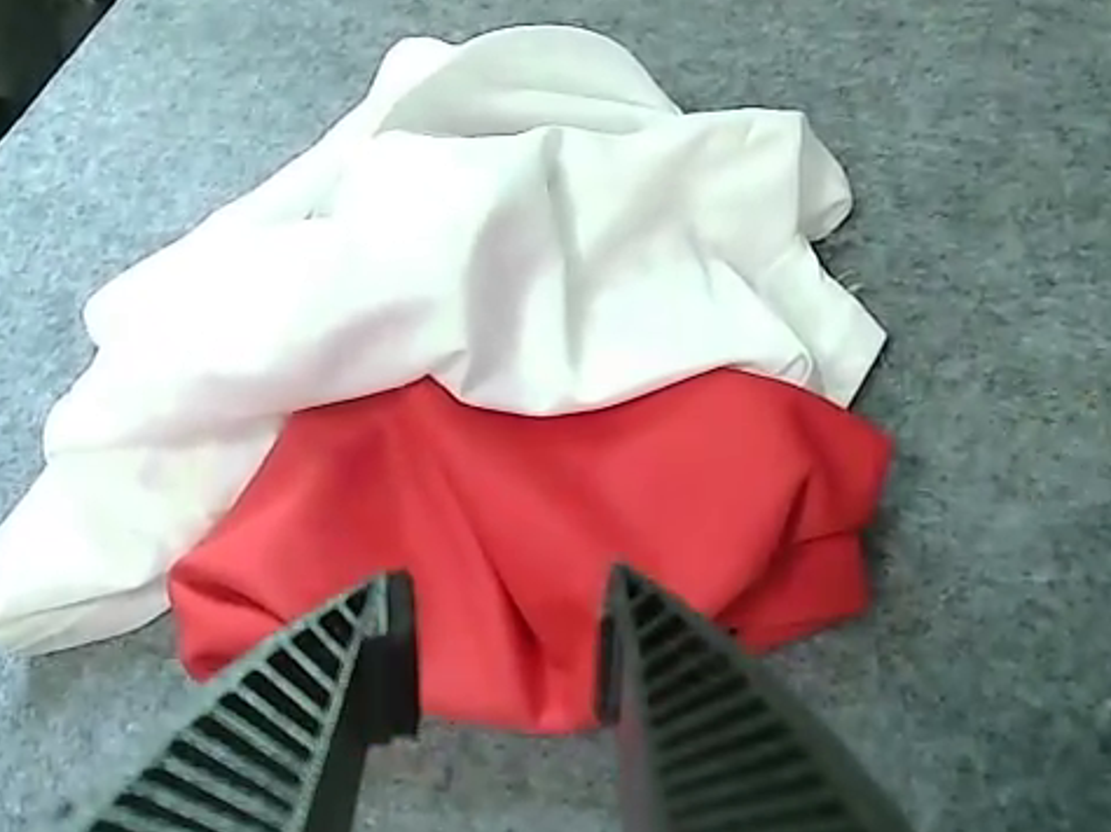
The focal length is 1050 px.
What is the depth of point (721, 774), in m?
0.095
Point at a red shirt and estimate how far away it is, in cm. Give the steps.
Pixel: (525, 517)
Endpoints: (173, 569), (867, 542)
Size in the image = sqrt((867 - 173)^2 + (569 - 542)^2) = 695 px
True size ≈ 18.4 cm
Depth = focal length * true size / size in the image = 1050 * 18.4 / 695 = 27.8 cm
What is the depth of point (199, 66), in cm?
45.9
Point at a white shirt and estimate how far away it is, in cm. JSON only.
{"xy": [482, 241], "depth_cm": 28.2}
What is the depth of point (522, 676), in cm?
27.1
